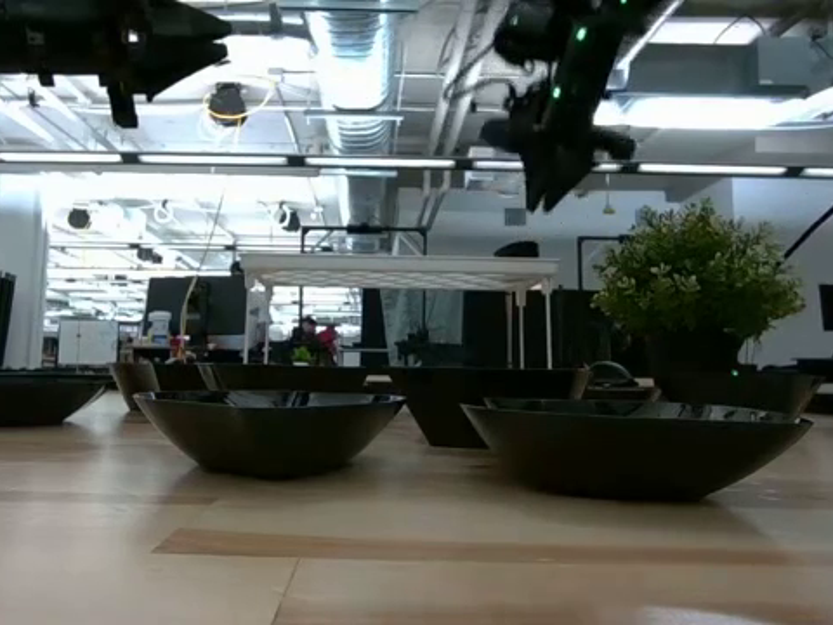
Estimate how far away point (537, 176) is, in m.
0.642
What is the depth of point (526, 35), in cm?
61.2
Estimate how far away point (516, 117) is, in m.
0.666
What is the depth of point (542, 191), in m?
0.646
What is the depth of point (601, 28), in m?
0.559
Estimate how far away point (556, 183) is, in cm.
66.8
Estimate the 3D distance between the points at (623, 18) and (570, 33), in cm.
5.2
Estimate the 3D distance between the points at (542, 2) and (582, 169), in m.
0.186
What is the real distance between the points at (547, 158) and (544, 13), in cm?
15.2
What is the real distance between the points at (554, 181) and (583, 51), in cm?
14.7
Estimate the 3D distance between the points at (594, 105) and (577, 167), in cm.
7.1
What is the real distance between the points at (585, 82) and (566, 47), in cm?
4.2
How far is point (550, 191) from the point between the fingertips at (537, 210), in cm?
2.7
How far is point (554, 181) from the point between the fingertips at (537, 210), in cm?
3.9
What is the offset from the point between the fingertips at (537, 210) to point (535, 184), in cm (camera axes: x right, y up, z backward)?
-1.3, 2.3, 3.6
